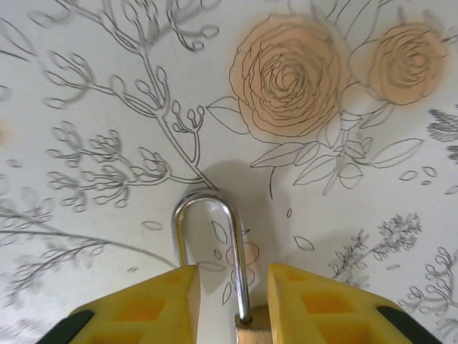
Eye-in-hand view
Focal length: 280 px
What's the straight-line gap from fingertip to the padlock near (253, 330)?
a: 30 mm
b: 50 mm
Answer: a
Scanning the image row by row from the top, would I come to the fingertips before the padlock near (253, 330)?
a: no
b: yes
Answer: b
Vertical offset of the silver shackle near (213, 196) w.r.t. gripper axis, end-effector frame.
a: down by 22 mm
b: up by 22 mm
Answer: b
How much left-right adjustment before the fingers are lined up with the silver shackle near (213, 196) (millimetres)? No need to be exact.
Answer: Left by 7 mm
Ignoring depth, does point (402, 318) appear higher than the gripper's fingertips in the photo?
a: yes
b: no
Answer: b
